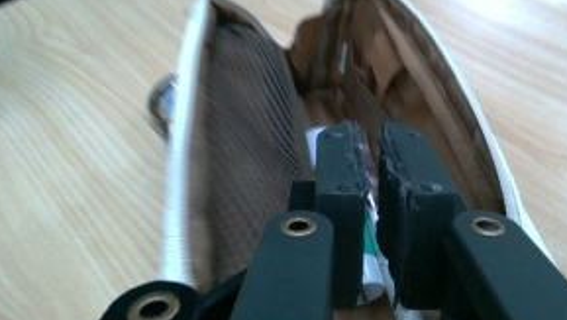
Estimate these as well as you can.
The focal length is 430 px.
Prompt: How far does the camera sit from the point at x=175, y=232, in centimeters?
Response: Its depth is about 11.9 cm.

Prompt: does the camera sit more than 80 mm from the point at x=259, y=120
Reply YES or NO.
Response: YES

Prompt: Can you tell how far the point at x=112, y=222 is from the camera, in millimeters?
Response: 260 mm or so.

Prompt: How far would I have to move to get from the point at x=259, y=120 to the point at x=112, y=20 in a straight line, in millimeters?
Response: Looks like 279 mm.

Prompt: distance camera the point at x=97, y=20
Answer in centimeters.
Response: 41.1 cm from the camera.

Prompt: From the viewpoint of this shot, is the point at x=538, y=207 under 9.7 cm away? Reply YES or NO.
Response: NO

